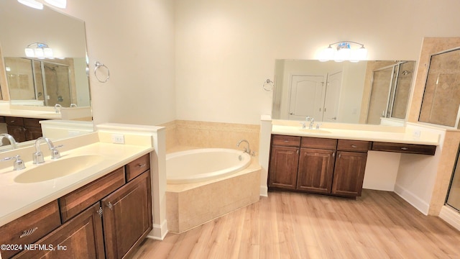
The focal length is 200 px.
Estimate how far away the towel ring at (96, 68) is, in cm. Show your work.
Edge pixels: (101, 63), (101, 83)
Physical size ≈ 18.0 cm
Size in pixels = 83 − 63 = 20 px
Distance = focal length × physical size ÷ size in pixels = 200 × 18.0 ÷ 20 = 180.0 cm
